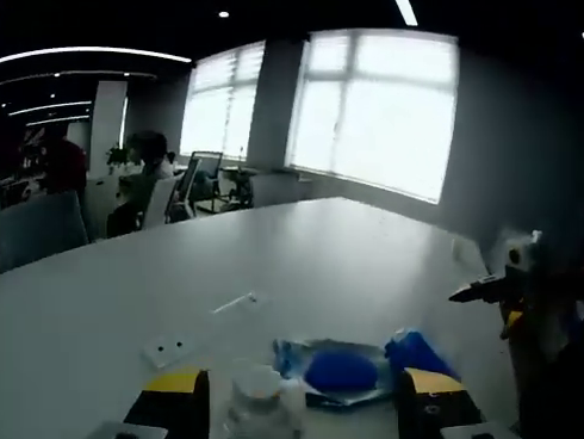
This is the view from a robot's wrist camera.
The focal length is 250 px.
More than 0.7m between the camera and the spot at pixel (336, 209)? Yes.
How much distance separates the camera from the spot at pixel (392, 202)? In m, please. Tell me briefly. 2.09m.
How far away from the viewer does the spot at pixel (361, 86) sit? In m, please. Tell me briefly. 2.09m, roughly.
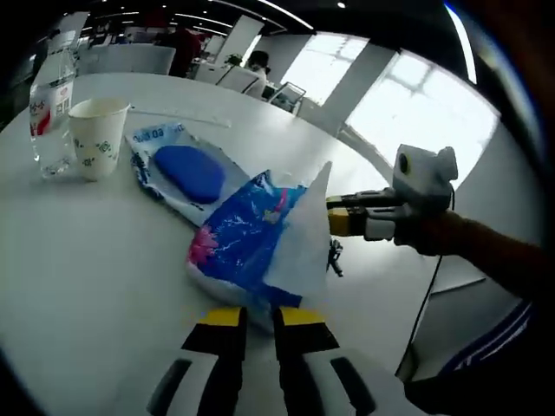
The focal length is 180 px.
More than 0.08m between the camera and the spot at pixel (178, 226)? Yes.
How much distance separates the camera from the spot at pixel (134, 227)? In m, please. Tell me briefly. 0.14m.
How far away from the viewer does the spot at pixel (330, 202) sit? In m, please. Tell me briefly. 0.20m, roughly.
